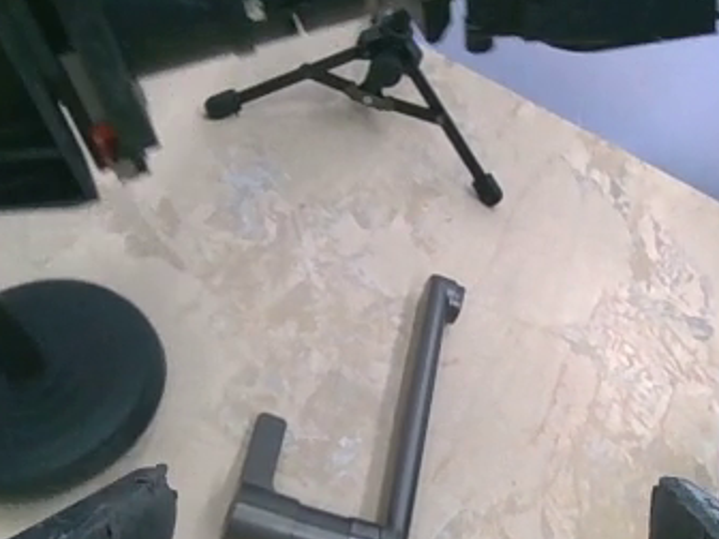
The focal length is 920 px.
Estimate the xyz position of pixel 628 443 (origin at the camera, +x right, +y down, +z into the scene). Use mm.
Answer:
(164, 106, 541)

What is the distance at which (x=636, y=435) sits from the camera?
54.7 centimetres

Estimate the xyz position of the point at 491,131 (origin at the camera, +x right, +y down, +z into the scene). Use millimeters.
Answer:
(100, -102, 688)

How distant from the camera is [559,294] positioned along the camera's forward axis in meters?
0.60

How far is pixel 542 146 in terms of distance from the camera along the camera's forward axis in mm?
700

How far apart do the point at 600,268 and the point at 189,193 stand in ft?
0.92

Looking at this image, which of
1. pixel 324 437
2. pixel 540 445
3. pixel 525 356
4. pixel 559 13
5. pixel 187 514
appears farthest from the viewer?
pixel 525 356

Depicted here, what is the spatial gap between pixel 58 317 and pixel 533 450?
262 mm

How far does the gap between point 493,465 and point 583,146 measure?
1.036 ft

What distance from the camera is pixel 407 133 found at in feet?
2.15

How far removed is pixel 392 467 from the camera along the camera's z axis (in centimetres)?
46.4

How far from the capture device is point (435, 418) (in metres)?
0.51

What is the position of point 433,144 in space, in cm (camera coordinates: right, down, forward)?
(5.4, -8.7, 65.7)

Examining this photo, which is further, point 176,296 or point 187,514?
point 176,296

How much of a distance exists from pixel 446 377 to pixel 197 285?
0.486ft

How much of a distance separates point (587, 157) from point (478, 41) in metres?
0.45

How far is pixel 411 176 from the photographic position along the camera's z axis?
63.0cm

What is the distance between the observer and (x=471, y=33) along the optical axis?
0.28 meters

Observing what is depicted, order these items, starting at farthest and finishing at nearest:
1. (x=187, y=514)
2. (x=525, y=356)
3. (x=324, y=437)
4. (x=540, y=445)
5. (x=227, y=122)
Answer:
(x=227, y=122)
(x=525, y=356)
(x=540, y=445)
(x=324, y=437)
(x=187, y=514)

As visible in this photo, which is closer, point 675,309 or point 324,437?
point 324,437

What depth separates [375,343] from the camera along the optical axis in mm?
530

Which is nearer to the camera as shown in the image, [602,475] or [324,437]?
[324,437]

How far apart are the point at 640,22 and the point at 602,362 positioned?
13.52 inches
